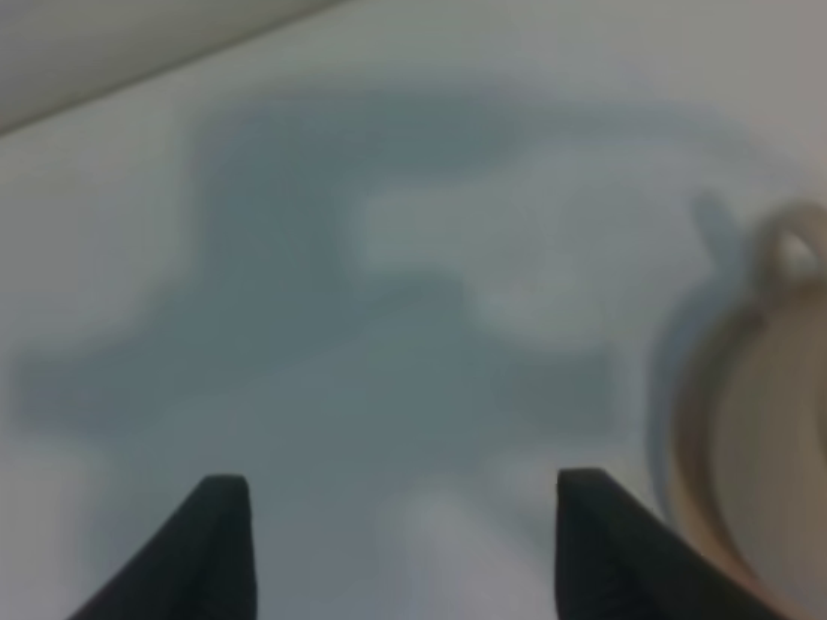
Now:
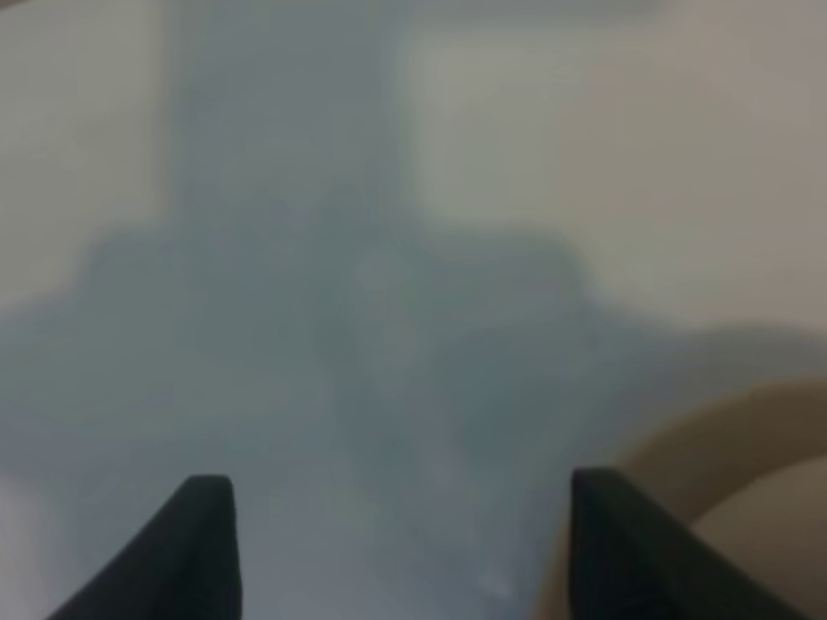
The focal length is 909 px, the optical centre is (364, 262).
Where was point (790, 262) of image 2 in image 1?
[776, 170]
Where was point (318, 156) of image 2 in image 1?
[483, 126]
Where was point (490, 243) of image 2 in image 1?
[593, 168]
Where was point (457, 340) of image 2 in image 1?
[577, 223]
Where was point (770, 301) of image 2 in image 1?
[766, 193]
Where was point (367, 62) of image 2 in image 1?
[509, 72]
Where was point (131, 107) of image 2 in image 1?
[363, 104]
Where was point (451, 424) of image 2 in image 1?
[577, 269]
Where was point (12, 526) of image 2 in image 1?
[314, 337]
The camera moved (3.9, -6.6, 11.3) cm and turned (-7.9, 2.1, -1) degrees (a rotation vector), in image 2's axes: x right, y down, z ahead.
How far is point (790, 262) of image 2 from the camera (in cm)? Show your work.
In image 1: (776, 170)
Lens distortion: small
Without the rotation = (776, 170) rotated by (7.9, -2.1, 1) degrees = (748, 50)
Shift in y = 50 - 262 = -212 px
Pixels from centre = 50 - 262 = -212 px
Depth = (focal length × move down - pixels from centre × move ahead) / shift = (909 × (-6.6) - (-212) × 11.3) / (-212) = (-5999.4 - (-2395.6)) / (-212) = -3603.8 / (-212) = 17.0 cm
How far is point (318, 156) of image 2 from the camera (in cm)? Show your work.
In image 1: (483, 126)
Lens distortion: small
Without the rotation = (483, 126) rotated by (7.9, -2.1, 1) degrees = (456, -3)
Shift in y = -3 - 156 = -159 px
Pixels from centre = -3 - 262 = -265 px
Depth = (focal length × move down - pixels from centre × move ahead) / shift = (909 × (-6.6) - (-265) × 11.3) / (-159) = (-5999.4 - (-2994.5)) / (-159) = -3004.9 / (-159) = 18.9 cm
